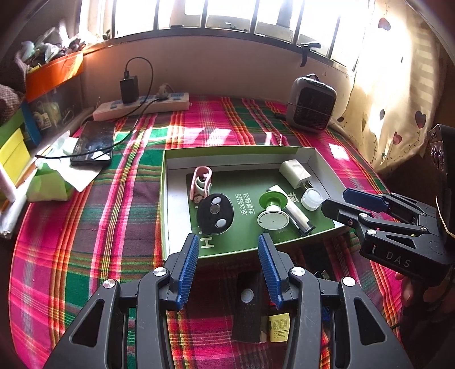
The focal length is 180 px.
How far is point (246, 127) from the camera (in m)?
0.357
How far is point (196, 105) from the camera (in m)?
0.409
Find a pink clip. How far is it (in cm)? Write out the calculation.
Pixel: (202, 173)
Opposite edges: (191, 183), (210, 186)
Apparent size = √((210 - 191)² + (186 - 183)²) = 19 px
Physical size ≈ 2.3 cm
Depth = focal length · physical size / apparent size = 180 · 2.3 / 19 = 21.8 cm
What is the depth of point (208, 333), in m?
0.116
